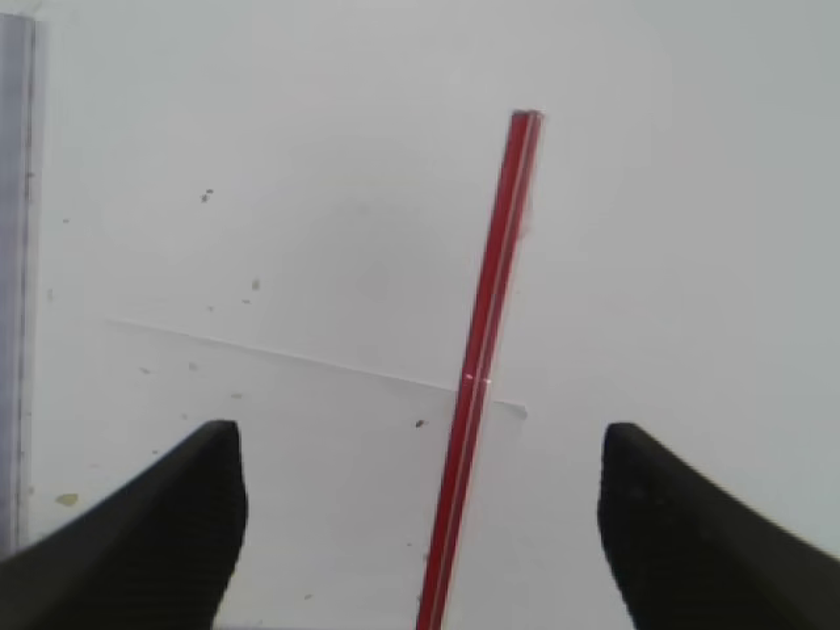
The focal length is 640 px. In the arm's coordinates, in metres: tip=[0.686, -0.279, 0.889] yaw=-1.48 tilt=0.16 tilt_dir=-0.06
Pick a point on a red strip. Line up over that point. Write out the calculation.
Red strip: at (517, 164)
Where the gripper would land: (413, 314)
Error right in the picture ~ 0.036 m
Error up in the picture ~ 0.054 m
Picture right, in the arm's axes = (cos(yaw), sin(yaw)) = (cos(-1.48), sin(-1.48)) = (0.091, -0.996)
Picture up, in the arm's axes = (-sin(yaw), cos(yaw)) = (0.996, 0.091)
Move = error right * picture right + error up * picture up = 0.036 * (0.091, -0.996) + 0.054 * (0.996, 0.091) = (0.057, -0.031) m
Goal = tip + move = (0.686, -0.279) + (0.057, -0.031) = (0.743, -0.310) m
Length of the move = sqrt(0.057**2 + (-0.031)**2) = 0.065 m
Lined up before the move (within 0.02 m)? 0.065 >= 0.02, so no
